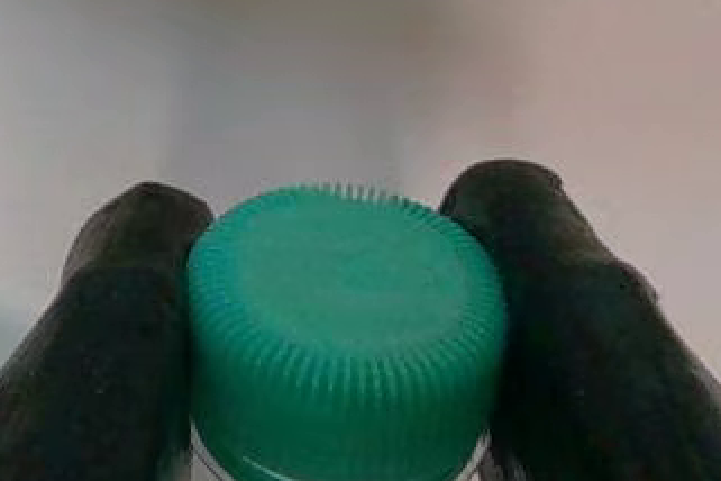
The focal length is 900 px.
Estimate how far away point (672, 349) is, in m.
0.07
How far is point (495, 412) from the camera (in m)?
0.08
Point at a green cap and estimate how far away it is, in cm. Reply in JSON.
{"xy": [347, 309], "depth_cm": 7.7}
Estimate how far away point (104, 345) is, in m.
0.07
